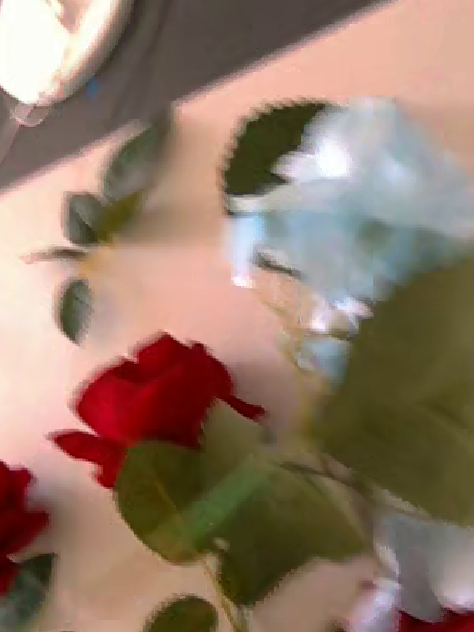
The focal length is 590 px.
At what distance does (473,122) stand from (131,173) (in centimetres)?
21.2

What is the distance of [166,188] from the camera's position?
1.217ft

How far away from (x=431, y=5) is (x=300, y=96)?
7.9cm

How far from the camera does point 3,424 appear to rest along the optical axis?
1.298 feet

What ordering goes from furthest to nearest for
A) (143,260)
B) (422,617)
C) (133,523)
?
1. (143,260)
2. (133,523)
3. (422,617)

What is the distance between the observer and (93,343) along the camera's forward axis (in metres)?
0.369

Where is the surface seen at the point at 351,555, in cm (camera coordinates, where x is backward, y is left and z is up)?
(-24.7, -5.0, -10.5)

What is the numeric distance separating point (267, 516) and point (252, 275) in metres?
0.128

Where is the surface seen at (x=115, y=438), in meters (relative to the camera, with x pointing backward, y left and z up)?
(-0.253, 0.052, -0.053)

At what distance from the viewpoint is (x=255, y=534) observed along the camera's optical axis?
0.251 metres

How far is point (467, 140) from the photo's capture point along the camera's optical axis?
0.898ft

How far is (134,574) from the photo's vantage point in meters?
0.308

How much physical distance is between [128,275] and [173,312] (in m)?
0.047

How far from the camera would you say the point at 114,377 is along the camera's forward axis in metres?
0.258

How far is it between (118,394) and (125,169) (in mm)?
190

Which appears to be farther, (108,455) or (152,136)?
(152,136)

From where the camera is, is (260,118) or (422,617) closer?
(422,617)

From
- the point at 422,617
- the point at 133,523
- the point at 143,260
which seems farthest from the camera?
the point at 143,260

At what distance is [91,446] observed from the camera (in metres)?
0.262

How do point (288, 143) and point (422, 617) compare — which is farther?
point (288, 143)

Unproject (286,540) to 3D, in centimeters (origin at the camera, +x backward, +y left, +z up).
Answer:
(-24.9, -2.2, -9.8)

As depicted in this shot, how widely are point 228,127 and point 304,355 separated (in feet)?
0.501

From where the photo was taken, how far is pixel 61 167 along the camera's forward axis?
16.99 inches
